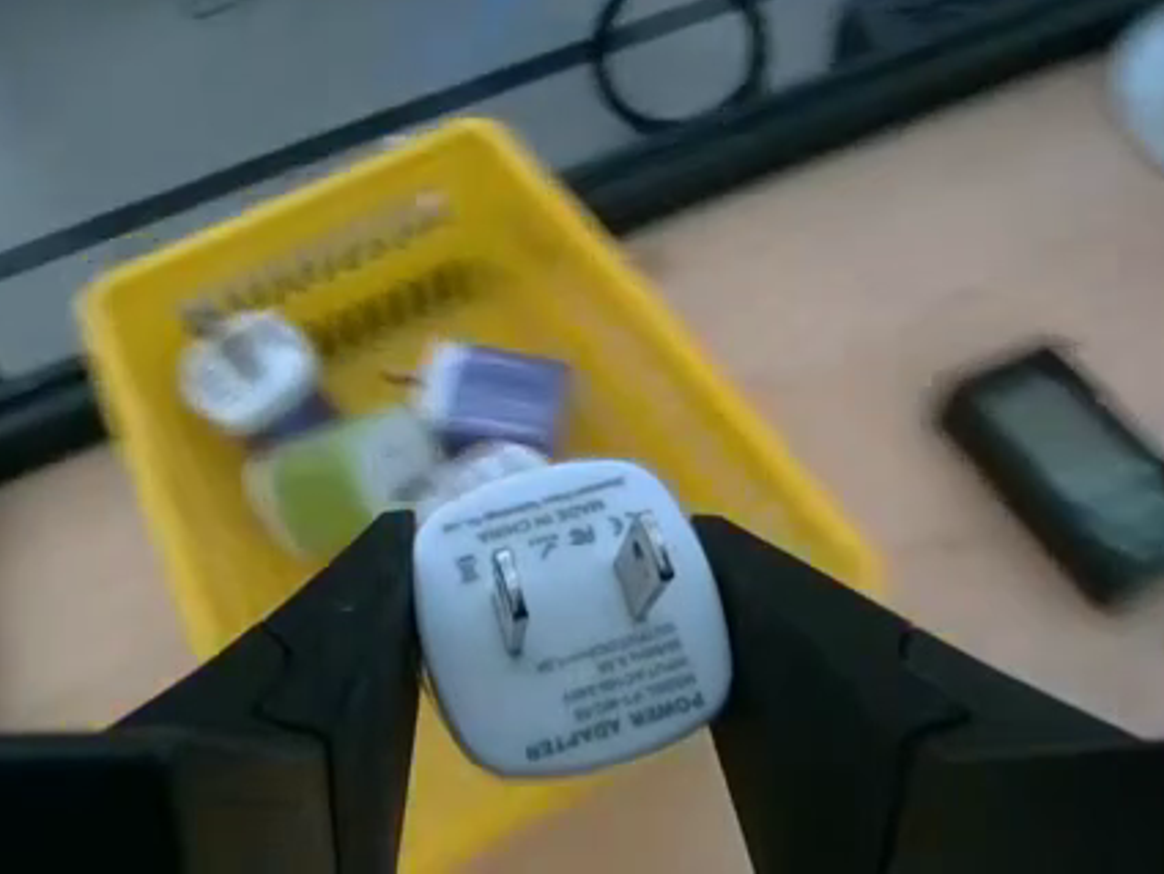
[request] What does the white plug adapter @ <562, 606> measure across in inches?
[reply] 1.2 in
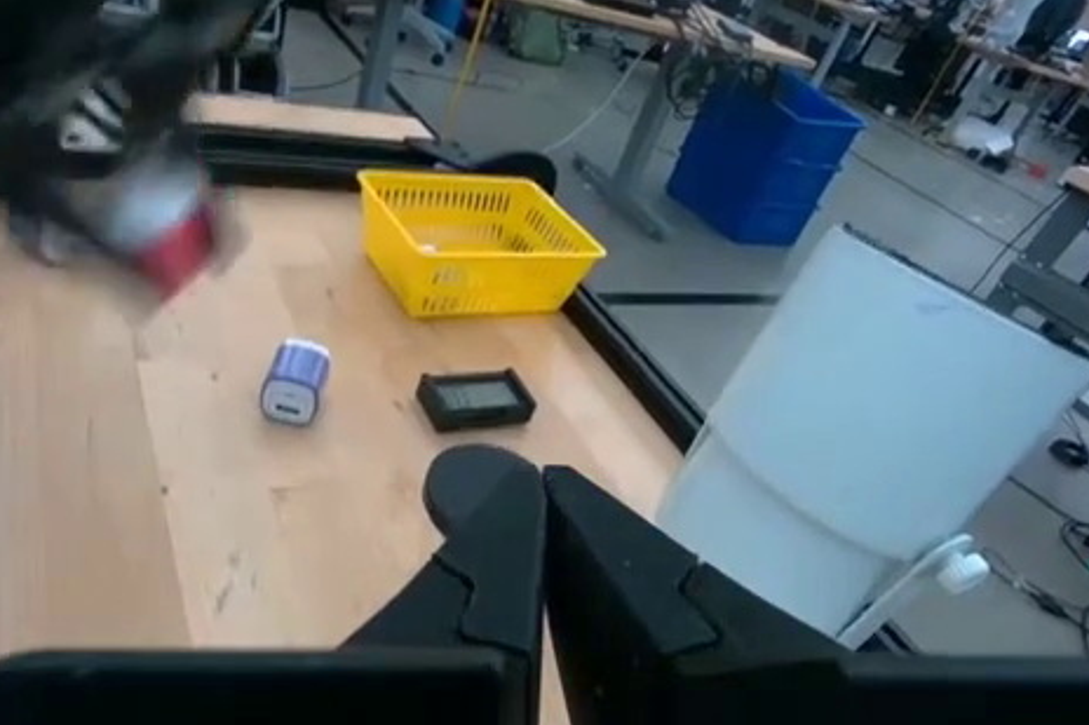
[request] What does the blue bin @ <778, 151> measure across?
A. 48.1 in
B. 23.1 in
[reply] B.
